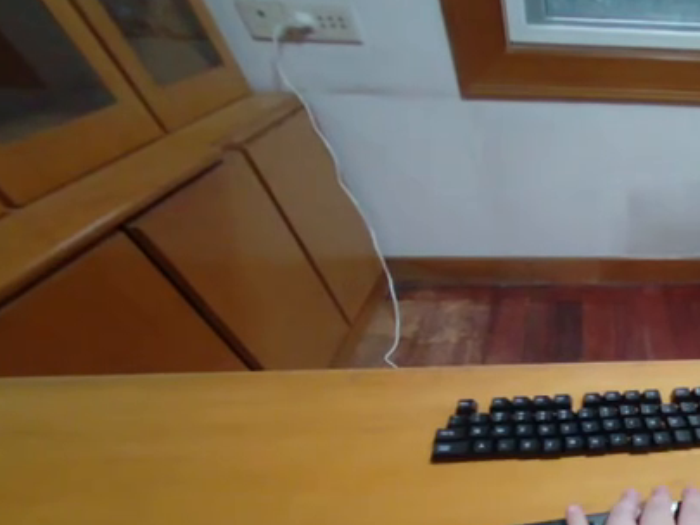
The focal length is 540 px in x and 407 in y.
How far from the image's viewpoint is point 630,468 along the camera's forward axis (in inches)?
14.45

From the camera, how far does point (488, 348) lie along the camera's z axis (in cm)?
162.0

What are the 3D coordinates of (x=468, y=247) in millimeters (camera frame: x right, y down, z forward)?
(372, -93, 2092)

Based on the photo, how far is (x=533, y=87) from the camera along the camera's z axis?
1.534 meters

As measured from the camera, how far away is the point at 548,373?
49.8 centimetres

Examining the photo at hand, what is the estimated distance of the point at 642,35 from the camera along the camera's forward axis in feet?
4.306

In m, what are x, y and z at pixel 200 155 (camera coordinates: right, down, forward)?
(-0.221, -0.228, 1.282)

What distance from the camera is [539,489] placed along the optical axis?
0.380 meters

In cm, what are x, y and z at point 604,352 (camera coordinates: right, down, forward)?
(63.2, 30.2, 143.2)

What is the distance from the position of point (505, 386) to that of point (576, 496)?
0.158 m

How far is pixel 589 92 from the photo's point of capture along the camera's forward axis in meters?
1.488

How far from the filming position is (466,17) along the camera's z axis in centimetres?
147.4

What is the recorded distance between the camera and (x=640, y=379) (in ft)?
1.474

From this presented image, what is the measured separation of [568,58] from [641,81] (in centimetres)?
18.9
